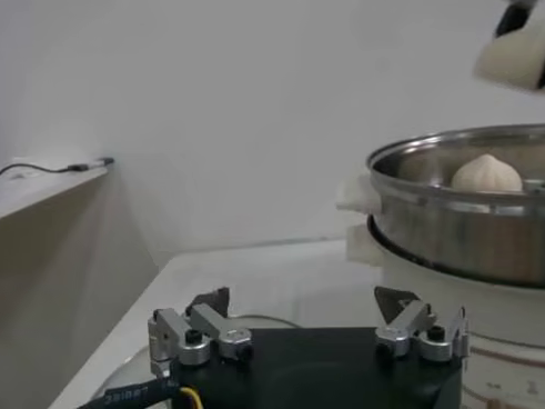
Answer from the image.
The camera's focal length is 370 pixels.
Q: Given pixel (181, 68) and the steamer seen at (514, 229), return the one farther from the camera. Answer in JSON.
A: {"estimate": "pixel (181, 68)"}
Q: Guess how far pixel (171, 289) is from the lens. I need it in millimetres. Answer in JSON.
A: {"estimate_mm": 644}
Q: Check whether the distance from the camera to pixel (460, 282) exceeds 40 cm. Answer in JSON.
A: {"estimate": false}
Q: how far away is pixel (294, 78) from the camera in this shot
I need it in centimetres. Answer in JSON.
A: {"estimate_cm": 66.4}
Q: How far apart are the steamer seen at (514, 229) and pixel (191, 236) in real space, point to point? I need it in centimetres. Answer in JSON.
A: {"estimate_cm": 64.3}
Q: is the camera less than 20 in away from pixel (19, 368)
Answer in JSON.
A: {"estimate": false}
